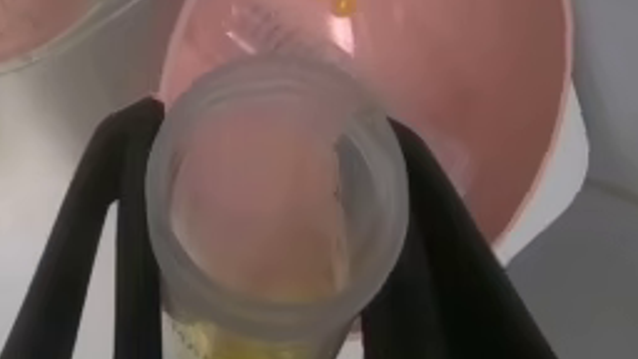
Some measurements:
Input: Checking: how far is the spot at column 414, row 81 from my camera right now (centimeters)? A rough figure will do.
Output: 31 centimeters
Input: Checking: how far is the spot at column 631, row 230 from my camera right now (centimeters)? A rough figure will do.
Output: 45 centimeters
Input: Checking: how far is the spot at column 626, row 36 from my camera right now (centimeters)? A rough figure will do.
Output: 36 centimeters
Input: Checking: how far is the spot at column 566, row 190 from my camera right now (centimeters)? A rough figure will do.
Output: 43 centimeters
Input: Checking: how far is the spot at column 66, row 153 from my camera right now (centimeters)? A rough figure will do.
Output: 26 centimeters
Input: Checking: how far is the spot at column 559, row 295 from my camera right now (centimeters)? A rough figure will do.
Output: 54 centimeters
